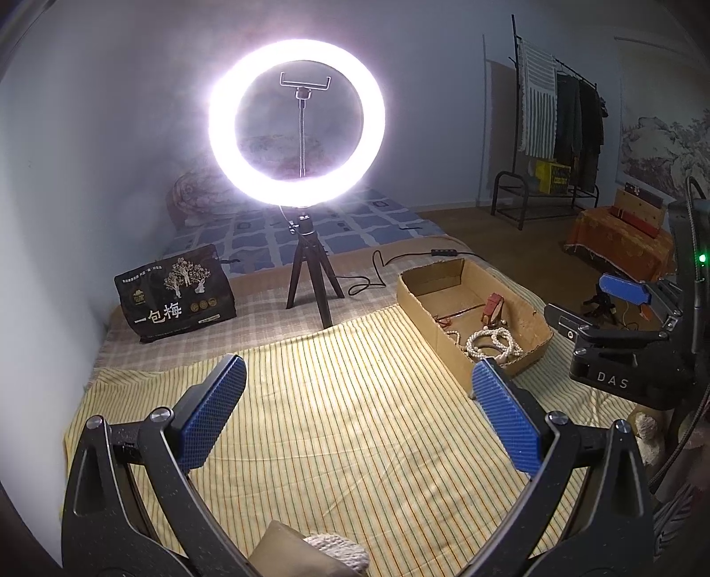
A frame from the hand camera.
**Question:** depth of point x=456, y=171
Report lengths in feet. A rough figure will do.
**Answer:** 6 feet

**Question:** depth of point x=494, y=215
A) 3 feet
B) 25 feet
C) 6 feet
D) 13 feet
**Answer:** C

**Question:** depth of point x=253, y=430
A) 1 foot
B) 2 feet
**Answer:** A

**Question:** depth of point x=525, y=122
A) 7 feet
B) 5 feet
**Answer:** B

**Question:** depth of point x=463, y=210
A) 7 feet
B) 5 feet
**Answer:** A

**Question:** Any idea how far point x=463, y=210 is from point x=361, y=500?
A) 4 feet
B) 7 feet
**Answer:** B

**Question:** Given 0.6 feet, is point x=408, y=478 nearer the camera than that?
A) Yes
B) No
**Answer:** B

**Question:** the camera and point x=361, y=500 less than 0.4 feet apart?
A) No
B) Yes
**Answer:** A

